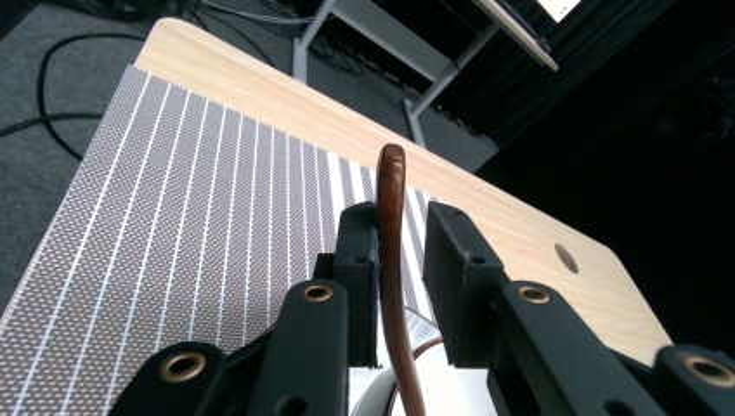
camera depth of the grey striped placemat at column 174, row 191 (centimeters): 21
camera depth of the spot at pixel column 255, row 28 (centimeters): 180
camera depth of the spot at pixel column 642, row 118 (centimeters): 149
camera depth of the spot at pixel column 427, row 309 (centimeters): 29
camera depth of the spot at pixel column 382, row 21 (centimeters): 188
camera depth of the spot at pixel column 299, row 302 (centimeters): 6
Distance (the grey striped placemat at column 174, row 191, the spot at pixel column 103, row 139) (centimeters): 5
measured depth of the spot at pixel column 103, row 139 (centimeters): 20
